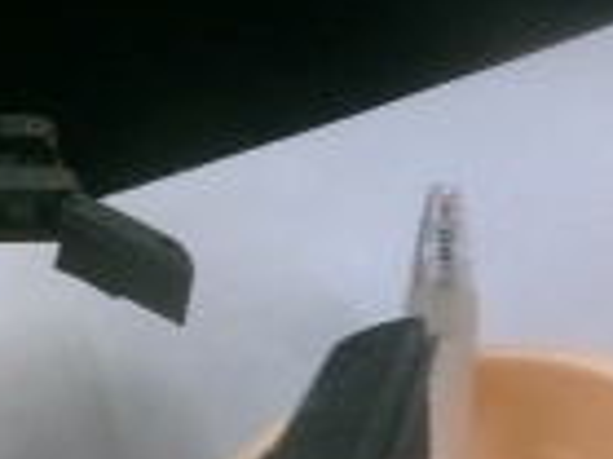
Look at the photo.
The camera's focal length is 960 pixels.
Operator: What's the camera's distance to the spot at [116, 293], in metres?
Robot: Somewhere near 0.28 metres.
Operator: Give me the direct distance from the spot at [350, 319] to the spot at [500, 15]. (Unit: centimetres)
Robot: roughly 56 centimetres
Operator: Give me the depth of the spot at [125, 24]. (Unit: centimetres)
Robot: I'd say 79 centimetres.
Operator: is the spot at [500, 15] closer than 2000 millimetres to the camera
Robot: Yes.
